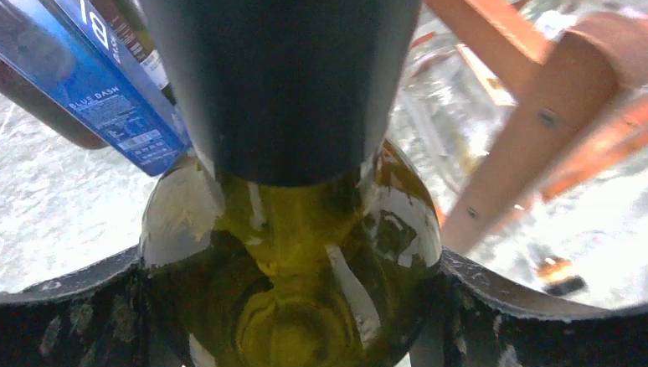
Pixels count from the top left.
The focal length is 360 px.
Query: I want to know how far the spot at x=333, y=163 is from the camera. [cm]
Result: 6.6 cm
Query: I want to know how far the spot at x=505, y=231 is from the camera. [cm]
Result: 35.7 cm
Query: I want to know how far the spot at x=612, y=43 is from the camera. [cm]
Result: 11.1 cm
Query: I want to know how far the spot at x=315, y=141 is from the camera. [cm]
Result: 6.0 cm
Query: I want to know how far the spot at x=27, y=37 is from the camera. [cm]
Result: 22.9 cm
Query: I want to know how far the spot at x=98, y=89 is from the camera. [cm]
Result: 28.7 cm
Query: Work out how far the spot at x=333, y=163 is from the spot at x=111, y=138. [cm]
Result: 34.5 cm
Query: If I drew a straight line from the spot at x=612, y=43 to the spot at x=505, y=231, how long would it be, in cm?
Result: 27.7 cm
